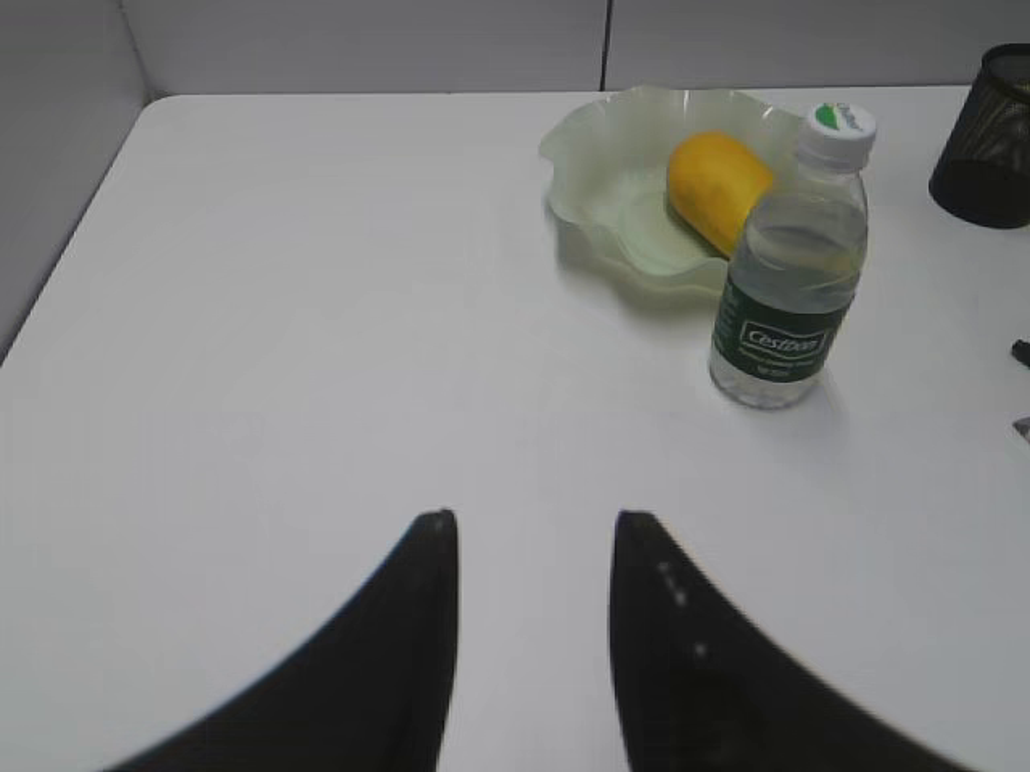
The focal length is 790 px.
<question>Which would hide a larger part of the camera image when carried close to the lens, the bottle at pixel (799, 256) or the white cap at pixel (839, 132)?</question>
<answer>the bottle</answer>
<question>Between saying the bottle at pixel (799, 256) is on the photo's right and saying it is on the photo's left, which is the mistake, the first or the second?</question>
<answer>the second</answer>
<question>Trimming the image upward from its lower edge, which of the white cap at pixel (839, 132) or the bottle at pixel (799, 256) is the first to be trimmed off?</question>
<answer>the bottle</answer>
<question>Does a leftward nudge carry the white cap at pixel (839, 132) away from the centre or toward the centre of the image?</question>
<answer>toward the centre</answer>
